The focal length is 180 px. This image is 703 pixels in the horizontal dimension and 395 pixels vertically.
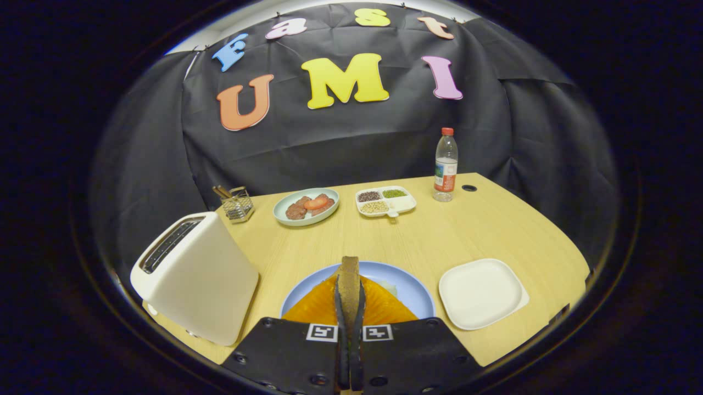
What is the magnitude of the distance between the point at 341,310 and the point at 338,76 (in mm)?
864

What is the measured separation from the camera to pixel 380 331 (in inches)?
2.30

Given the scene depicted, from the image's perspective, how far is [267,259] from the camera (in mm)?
322

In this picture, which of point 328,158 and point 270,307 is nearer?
point 270,307

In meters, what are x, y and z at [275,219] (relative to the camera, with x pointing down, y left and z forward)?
(0.059, 0.242, 0.492)

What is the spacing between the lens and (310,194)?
60.2cm

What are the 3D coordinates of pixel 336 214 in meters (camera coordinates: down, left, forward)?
(0.039, 0.056, 0.488)

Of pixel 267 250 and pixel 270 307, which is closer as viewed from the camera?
pixel 270 307

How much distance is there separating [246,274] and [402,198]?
442 millimetres

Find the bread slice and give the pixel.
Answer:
(349, 285)

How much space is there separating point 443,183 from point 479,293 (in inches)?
13.71

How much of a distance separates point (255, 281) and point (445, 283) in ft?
1.033

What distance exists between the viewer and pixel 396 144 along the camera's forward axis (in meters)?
0.730

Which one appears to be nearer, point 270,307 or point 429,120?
point 270,307

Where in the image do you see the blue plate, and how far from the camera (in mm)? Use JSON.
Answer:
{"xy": [409, 288], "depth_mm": 218}

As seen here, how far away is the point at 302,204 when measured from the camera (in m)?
0.536

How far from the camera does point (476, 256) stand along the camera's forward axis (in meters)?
0.260

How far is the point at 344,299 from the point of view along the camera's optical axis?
0.098 m

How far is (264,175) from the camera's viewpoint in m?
0.744
